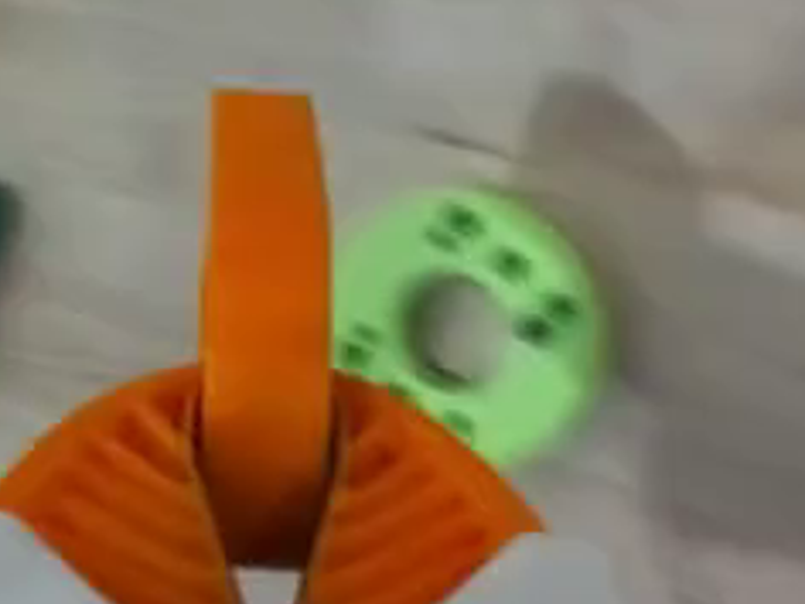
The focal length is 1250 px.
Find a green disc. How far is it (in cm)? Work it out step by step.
Location: (455, 233)
Edge pixels: (353, 238), (599, 391)
Span in the image = √((599 - 353)² + (391 - 238)²) = 290 px
Actual span ≈ 9.1 cm
Distance = focal length · actual span / span in the image = 1250 · 9.1 / 290 = 39.2 cm
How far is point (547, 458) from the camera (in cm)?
40.9
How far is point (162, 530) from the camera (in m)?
0.14
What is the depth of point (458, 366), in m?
0.41
